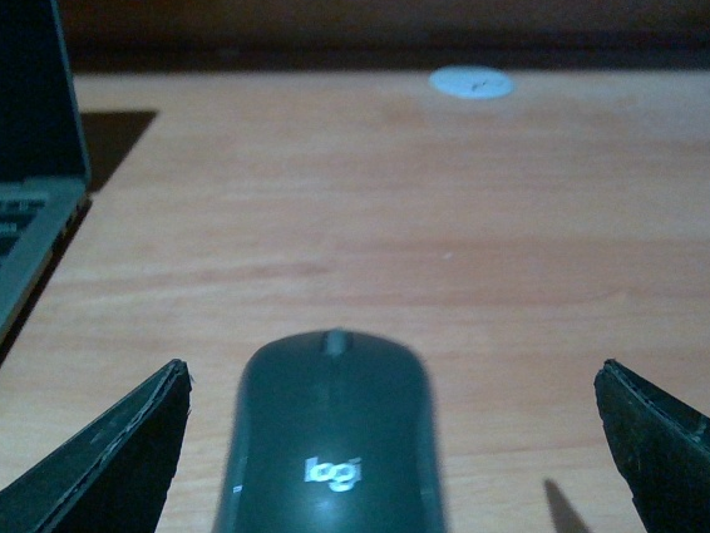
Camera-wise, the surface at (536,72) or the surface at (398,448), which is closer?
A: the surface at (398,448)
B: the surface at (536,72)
A
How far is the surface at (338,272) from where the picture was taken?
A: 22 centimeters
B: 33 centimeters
A
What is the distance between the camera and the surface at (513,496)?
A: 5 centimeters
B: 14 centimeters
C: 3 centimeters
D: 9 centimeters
B
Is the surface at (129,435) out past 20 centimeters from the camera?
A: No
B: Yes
A
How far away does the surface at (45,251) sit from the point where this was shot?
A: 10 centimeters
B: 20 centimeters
B
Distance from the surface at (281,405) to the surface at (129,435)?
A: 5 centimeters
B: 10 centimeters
A
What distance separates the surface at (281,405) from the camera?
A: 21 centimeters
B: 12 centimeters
B
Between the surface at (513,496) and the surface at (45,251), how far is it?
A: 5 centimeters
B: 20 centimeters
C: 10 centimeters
B
